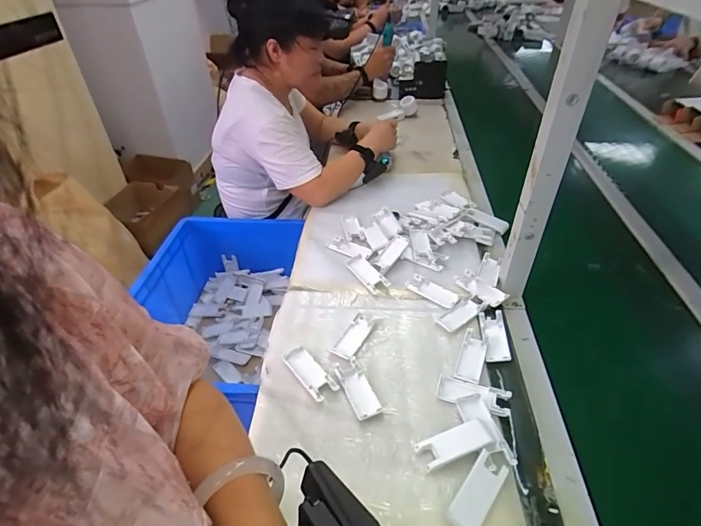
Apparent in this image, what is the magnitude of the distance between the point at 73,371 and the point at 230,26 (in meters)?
1.23

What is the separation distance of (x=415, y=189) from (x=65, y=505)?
99.1 centimetres

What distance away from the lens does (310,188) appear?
40.62 inches

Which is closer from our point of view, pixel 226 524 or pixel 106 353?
pixel 106 353

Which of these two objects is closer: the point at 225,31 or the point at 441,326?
the point at 441,326

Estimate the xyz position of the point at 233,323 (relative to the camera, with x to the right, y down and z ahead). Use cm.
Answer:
(-31.0, 15.9, 106.9)

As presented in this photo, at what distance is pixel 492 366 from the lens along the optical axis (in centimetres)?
64.6

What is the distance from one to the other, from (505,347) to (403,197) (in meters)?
0.49

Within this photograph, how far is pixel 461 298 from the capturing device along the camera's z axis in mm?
751

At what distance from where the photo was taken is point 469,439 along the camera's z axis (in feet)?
1.78

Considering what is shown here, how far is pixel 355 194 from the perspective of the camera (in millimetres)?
1045

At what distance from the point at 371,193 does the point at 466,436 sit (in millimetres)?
669

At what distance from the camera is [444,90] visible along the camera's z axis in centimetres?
155.6

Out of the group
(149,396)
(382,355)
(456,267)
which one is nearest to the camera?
(149,396)

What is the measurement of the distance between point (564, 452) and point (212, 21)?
134.8 cm

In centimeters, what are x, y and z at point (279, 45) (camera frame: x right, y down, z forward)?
(-20.1, -61.7, 113.7)

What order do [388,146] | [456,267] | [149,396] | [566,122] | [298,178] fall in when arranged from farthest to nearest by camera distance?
[388,146], [298,178], [456,267], [566,122], [149,396]

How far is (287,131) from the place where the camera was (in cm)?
99.4

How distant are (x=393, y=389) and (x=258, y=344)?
0.48 m

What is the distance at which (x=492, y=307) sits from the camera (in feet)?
2.40

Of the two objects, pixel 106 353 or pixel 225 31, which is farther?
pixel 225 31

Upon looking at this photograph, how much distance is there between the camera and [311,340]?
68.1 centimetres

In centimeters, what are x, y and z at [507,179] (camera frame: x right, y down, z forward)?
(60.7, -32.3, 156.0)
